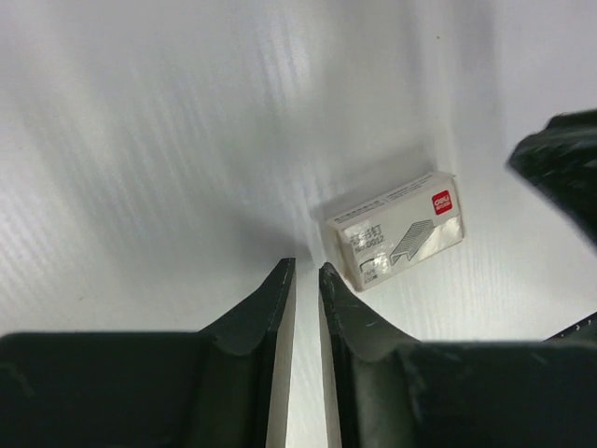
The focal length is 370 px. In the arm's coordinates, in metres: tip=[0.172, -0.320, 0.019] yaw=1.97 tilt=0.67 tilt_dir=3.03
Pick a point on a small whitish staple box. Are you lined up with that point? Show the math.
Small whitish staple box: pixel (396, 229)
Spot straight below the gripper: (301, 267)
Offset right in the image ≈ 0.034 m
Offset up in the image ≈ 0.017 m
Image right, in the arm's axes = (cos(yaw), sin(yaw)) = (cos(1.97), sin(1.97)) = (-0.389, 0.921)
Image up, in the arm's axes = (-sin(yaw), cos(yaw)) = (-0.921, -0.389)
Move = offset right × image right + offset up × image up = 0.034 × (-0.389, 0.921) + 0.017 × (-0.921, -0.389) = (-0.029, 0.025) m
Target = tip + move = (0.172, -0.320) + (-0.029, 0.025) = (0.143, -0.295) m
Length of the move = √((-0.029)² + 0.025²) = 0.038 m
Lined up (within 0.02 m)? 0.038 ≥ 0.02, so no
